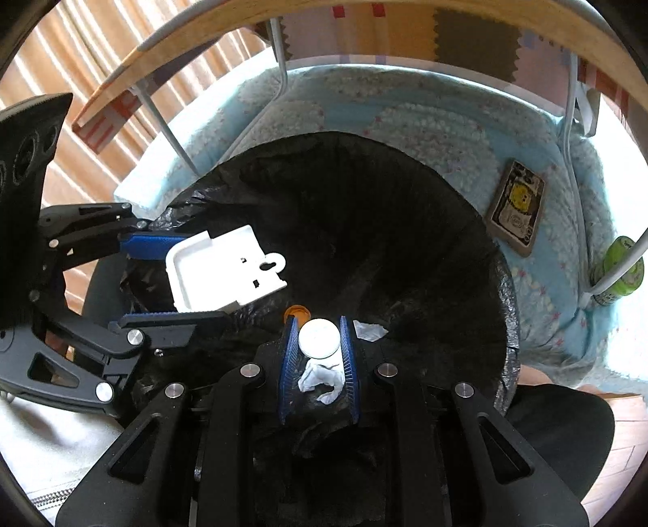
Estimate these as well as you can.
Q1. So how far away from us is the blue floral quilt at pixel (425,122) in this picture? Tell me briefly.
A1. 33.1cm or so.

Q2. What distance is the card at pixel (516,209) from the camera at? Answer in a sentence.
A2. The depth is 25.1cm.

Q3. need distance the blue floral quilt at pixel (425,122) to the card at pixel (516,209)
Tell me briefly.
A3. Somewhere around 19.8cm.

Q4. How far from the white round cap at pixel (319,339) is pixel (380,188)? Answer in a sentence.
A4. That's roughly 9.5cm.

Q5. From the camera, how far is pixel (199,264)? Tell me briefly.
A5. 13.9cm, roughly.

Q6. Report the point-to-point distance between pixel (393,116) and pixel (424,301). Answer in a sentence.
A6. I get 33.6cm.

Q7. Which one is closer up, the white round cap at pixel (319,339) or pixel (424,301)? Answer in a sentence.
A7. Pretty sure it's the white round cap at pixel (319,339).

